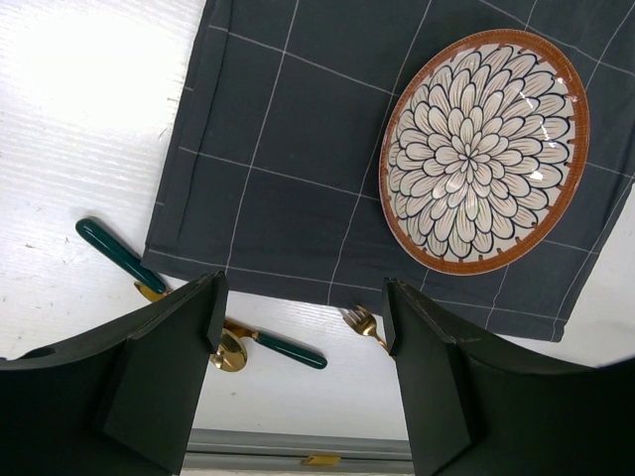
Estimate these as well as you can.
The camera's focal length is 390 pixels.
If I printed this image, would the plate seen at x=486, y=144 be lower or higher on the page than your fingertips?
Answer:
higher
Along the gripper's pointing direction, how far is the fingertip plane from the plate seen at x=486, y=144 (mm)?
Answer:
214
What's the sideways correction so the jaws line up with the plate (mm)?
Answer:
159 to the right
